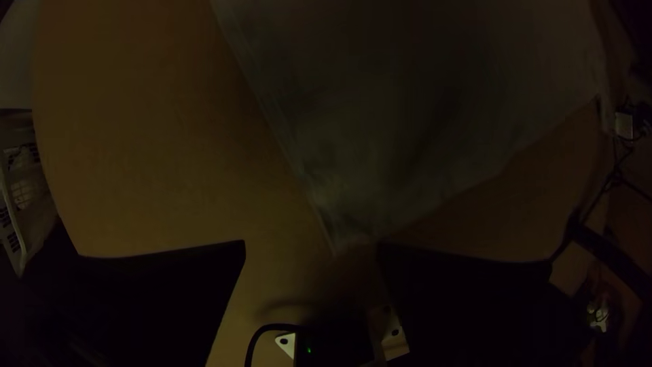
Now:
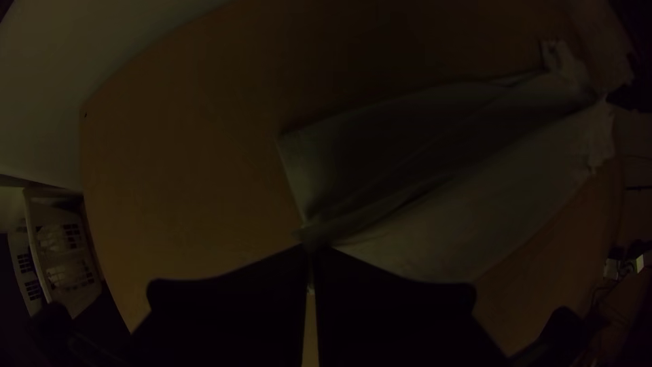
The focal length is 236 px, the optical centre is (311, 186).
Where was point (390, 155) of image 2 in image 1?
out of view
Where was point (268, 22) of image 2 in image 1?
out of view
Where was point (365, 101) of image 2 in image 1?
out of view
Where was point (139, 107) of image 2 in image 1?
out of view
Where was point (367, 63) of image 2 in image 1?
out of view
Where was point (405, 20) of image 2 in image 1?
out of view
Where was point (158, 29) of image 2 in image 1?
out of view
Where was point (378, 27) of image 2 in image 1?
out of view
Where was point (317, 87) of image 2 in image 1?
out of view
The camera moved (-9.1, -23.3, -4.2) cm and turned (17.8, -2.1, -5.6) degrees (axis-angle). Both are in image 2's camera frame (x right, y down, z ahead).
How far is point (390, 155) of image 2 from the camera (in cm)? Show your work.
Same point in image 1: out of view, so can't triangulate
Depth: about 16.8 cm
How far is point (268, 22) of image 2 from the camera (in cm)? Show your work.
Same point in image 1: out of view, so can't triangulate
Depth: about 20.1 cm
